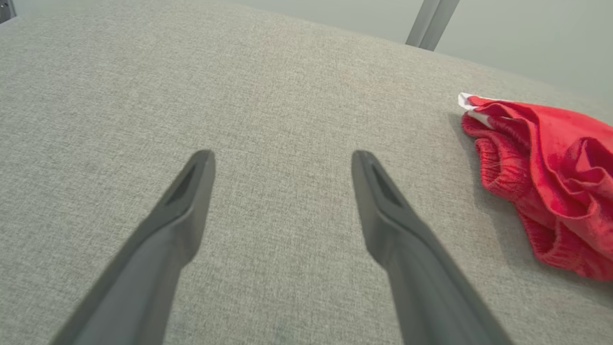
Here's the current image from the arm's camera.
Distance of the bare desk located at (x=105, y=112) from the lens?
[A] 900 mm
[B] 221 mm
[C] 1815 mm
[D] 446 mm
B
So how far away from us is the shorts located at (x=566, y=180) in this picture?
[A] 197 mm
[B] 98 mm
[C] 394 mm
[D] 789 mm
A
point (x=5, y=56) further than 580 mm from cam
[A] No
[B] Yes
A
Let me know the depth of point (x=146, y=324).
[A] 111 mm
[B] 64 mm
B
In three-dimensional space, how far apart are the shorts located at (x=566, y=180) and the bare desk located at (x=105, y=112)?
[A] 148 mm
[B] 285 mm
B
